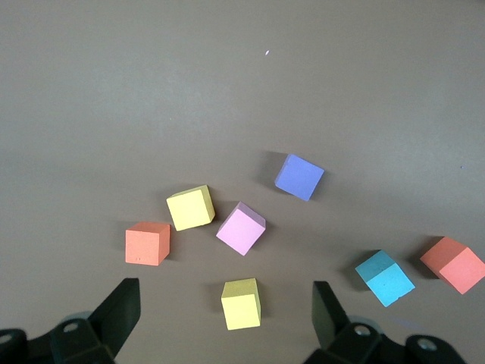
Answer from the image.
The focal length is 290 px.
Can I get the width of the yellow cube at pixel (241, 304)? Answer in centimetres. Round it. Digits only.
7
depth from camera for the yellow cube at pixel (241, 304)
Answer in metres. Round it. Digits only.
0.52
